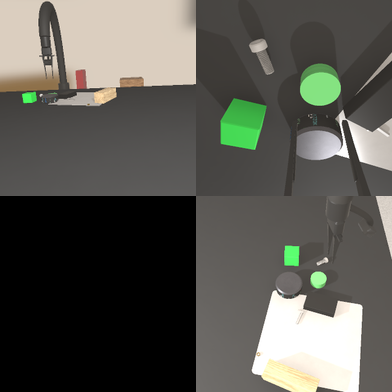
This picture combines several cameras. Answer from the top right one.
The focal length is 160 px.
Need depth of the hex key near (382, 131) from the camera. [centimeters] Roughly 25.9 cm
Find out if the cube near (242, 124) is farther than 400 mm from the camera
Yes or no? No
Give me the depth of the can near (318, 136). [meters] Roughly 0.233 m
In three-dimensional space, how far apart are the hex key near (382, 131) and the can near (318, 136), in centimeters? Roughly 11.7 cm
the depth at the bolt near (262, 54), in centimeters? Roughly 18.4 cm
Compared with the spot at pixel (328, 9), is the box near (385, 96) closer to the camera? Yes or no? No
